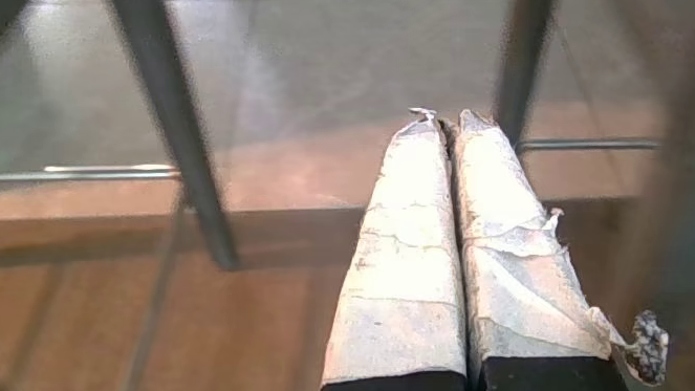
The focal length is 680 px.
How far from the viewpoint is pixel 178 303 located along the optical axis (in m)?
0.95

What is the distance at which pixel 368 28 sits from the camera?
1372mm

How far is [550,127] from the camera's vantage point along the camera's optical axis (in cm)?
114.4

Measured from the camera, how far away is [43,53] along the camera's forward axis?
1.33 m

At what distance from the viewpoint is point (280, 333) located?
2.953 ft

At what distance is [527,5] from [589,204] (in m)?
0.45

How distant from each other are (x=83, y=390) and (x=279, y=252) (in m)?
0.31

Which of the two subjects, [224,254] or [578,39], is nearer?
[224,254]

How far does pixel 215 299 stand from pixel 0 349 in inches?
10.56

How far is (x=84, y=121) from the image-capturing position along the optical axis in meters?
1.19

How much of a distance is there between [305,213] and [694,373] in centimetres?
57.5

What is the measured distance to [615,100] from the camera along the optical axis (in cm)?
118.1

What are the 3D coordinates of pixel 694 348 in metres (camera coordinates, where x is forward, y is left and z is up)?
(0.848, -0.444, -0.196)

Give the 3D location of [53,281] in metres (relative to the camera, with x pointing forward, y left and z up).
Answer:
(0.953, 0.398, -0.117)

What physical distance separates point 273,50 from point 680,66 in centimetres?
110.7

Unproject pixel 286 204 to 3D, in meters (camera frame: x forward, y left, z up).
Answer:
(1.062, 0.091, -0.014)

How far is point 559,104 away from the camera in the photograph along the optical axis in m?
1.18

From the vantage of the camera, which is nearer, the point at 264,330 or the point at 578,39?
the point at 264,330

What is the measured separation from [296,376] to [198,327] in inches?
6.05

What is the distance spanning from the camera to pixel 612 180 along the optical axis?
3.440 feet
